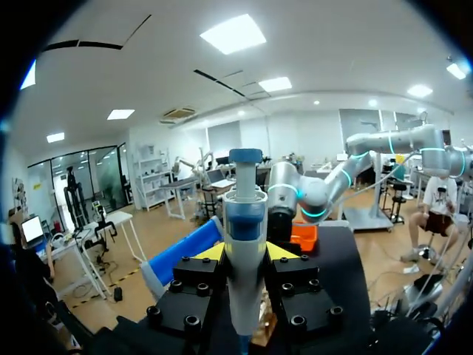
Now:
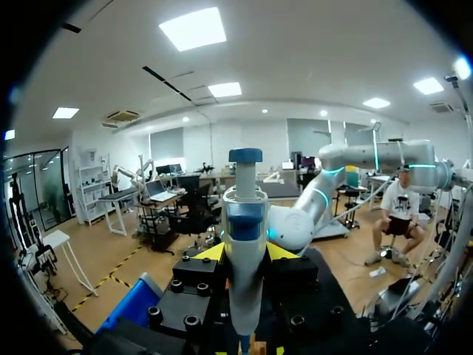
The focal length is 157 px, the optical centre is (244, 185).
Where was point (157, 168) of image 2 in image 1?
[217, 159]
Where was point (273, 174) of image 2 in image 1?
[326, 165]
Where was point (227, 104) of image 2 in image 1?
[279, 97]
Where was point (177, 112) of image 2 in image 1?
[232, 107]
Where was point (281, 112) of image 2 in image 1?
[333, 102]
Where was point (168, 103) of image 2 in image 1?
[223, 100]
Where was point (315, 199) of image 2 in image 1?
[340, 176]
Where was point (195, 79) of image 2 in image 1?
[245, 77]
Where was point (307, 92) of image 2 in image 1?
[352, 83]
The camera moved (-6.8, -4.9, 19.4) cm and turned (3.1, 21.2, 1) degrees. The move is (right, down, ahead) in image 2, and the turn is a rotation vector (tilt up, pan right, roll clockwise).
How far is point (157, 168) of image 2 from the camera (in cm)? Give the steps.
Match in image 1: (217, 159)
Lens distortion: too large to triangulate
Depth ≈ 526.4 cm
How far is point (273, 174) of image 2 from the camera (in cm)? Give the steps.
Match in image 1: (326, 165)
Lens distortion: too large to triangulate
Depth ≈ 285.1 cm
